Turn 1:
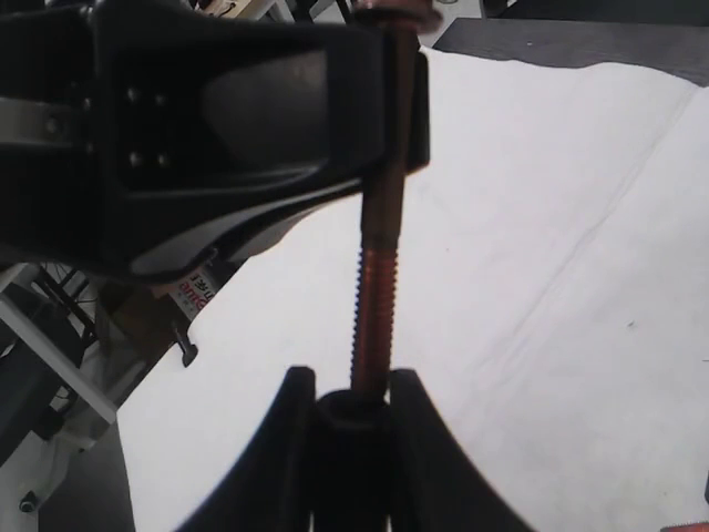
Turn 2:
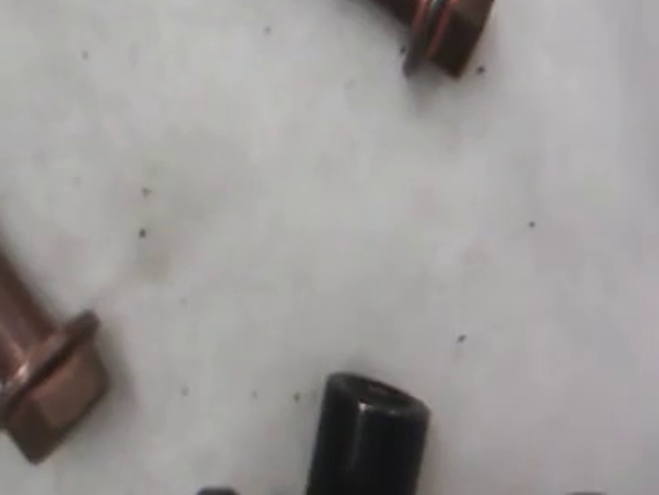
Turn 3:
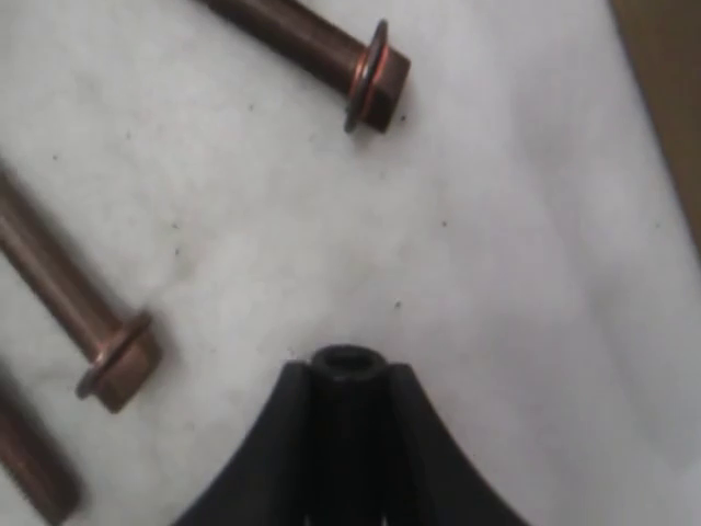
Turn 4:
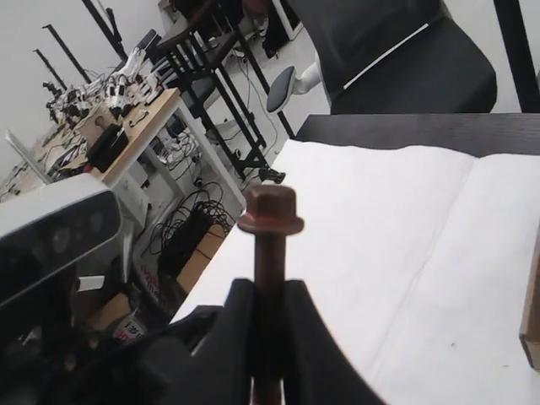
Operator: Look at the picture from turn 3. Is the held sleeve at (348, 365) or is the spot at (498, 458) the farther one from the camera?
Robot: My answer is the spot at (498, 458).
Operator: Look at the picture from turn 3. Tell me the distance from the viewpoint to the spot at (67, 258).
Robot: Its depth is about 12.4 centimetres.
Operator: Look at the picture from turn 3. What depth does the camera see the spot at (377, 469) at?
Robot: The spot at (377, 469) sits about 10.5 centimetres away.
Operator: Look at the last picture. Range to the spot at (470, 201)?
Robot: Approximately 44.2 centimetres.
